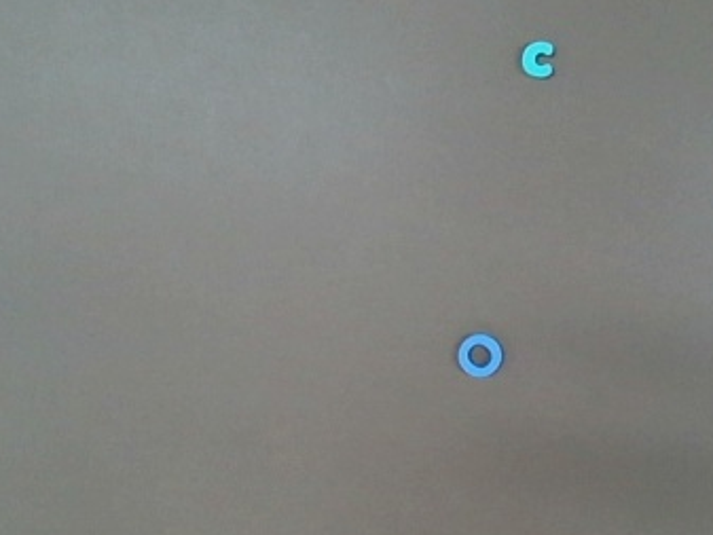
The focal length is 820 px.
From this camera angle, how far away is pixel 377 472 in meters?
0.64

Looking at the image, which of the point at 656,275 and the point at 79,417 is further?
the point at 79,417

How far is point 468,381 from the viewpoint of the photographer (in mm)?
622

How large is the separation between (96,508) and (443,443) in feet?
0.92

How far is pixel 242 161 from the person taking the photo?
0.63 meters

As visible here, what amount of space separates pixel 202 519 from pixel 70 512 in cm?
10.5

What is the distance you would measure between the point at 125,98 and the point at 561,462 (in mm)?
428

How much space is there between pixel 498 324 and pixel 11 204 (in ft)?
1.24

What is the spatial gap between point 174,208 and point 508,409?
11.62 inches

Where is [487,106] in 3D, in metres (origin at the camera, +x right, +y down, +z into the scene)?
(0.097, -0.117, 0.604)

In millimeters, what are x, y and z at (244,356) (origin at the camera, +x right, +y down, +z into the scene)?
(-85, 69, 640)

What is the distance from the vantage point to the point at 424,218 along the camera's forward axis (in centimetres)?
61.6

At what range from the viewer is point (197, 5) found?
0.62 m

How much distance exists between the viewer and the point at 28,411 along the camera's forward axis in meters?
0.66

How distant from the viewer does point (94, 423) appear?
65.7 cm

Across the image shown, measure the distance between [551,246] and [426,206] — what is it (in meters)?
0.10

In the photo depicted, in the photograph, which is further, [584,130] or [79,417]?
[79,417]

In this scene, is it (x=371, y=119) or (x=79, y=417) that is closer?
(x=371, y=119)

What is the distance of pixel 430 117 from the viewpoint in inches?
23.99

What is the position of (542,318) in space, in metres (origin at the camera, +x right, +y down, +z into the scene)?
(0.142, 0.039, 0.612)

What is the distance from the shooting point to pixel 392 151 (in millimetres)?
614
